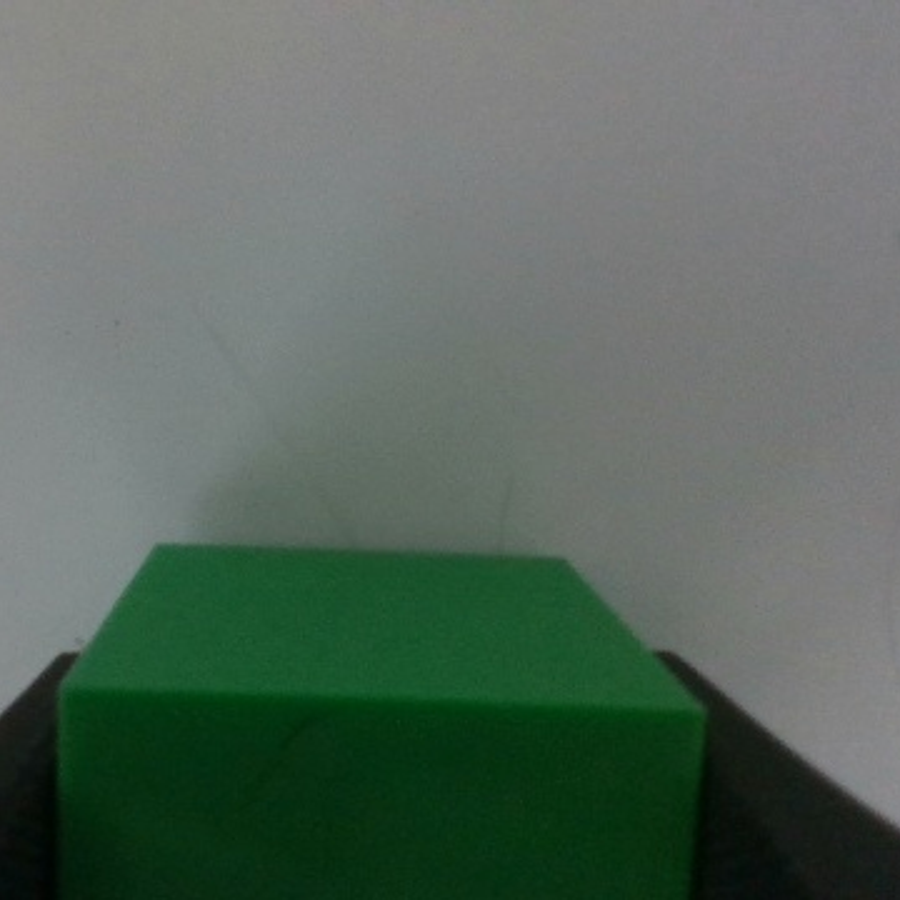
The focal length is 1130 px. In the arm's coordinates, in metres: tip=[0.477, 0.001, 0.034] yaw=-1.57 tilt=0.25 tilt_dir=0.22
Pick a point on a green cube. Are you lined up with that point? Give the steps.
Green cube: pixel (371, 726)
Where the gripper would land: (358, 749)
Gap right in the image ≈ 0.001 m
Gap up in the image ≈ 0.011 m
Image right, in the arm's axes = (cos(yaw), sin(yaw)) = (cos(-1.57), sin(-1.57)) = (0.001, -1.000)
Image up, in the arm's axes = (-sin(yaw), cos(yaw)) = (1.000, 0.001)
Move = gap right * image right + gap up * image up = 0.001 * (0.001, -1.000) + 0.011 * (1.000, 0.001) = (0.011, -0.001) m
New position = tip + move = (0.477, 0.001) + (0.011, -0.001) = (0.488, 0.000) m
Distance to move = sqrt(0.011^2 + (-0.001)^2) = 0.011 m
Lined up (within 0.02 m)? 0.011 < 0.02, so yes
